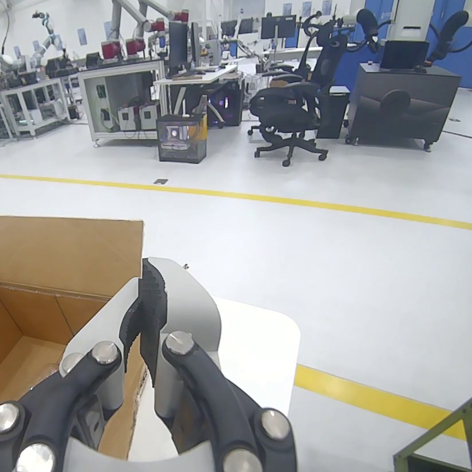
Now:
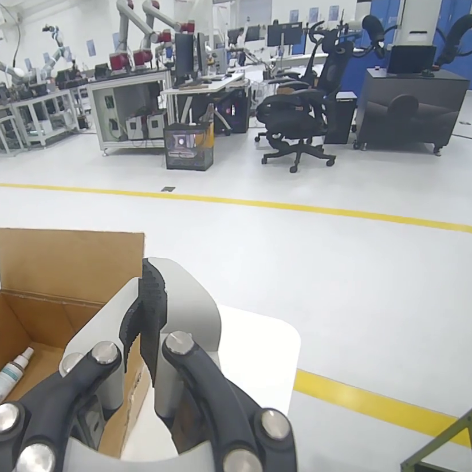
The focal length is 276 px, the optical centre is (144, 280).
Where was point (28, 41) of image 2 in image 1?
[18, 28]
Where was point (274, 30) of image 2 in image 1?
[267, 22]
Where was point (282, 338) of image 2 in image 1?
[281, 331]
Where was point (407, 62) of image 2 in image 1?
[400, 57]
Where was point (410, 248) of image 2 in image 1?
[401, 242]
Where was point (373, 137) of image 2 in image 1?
[365, 132]
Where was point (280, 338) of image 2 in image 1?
[280, 331]
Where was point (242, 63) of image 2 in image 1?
[235, 56]
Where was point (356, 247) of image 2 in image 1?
[348, 241]
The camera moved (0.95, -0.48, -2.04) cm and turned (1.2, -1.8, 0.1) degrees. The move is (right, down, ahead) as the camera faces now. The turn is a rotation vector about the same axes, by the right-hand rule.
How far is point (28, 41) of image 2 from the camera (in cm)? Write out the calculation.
Match in image 1: (18, 28)
Lens distortion: too large to triangulate
Depth by eye: about 473.0 cm
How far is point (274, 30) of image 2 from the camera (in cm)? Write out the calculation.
Match in image 1: (267, 22)
Lens distortion: too large to triangulate
Depth by eye: about 380.8 cm
